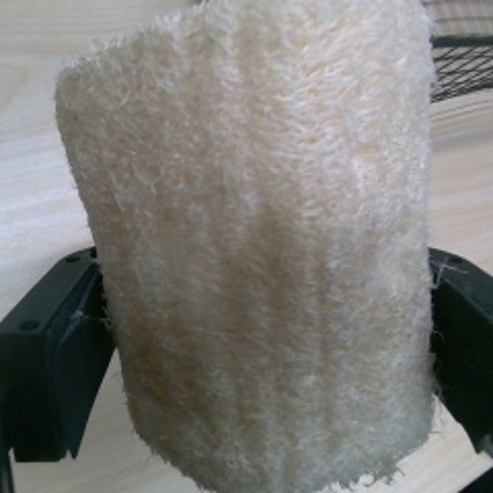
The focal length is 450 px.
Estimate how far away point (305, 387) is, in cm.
6.8
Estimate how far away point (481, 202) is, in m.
0.283
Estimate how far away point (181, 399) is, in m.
0.073
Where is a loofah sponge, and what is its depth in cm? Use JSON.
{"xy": [243, 114], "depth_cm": 5.7}
